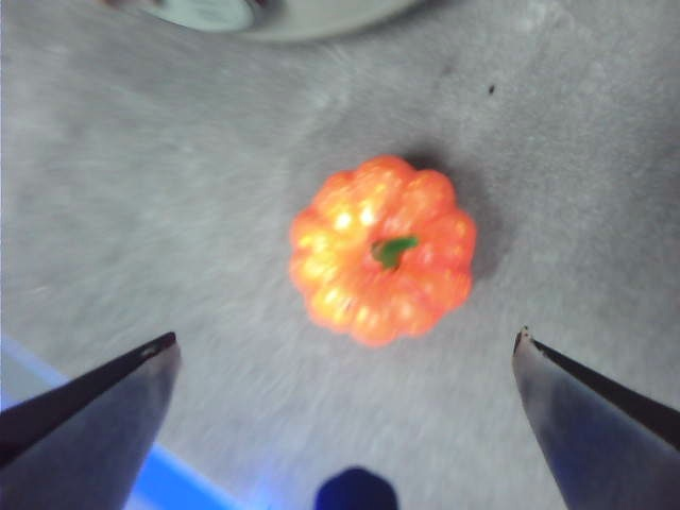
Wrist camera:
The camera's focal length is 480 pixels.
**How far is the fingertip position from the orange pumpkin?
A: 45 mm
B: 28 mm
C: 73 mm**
C

